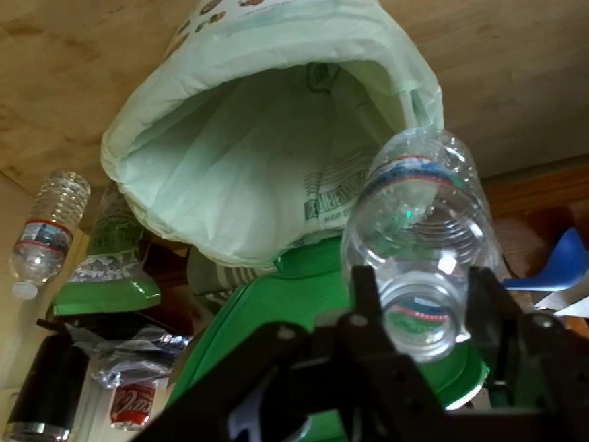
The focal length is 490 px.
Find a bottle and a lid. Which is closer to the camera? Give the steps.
Bottle: at (43, 244), depth ≈ 65.3 cm
Lid: at (291, 295), depth ≈ 47.8 cm
Comparison: 47.8 < 65.3
Closer: lid
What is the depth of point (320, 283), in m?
0.467
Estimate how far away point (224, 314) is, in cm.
49.1
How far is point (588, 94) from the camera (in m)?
0.608
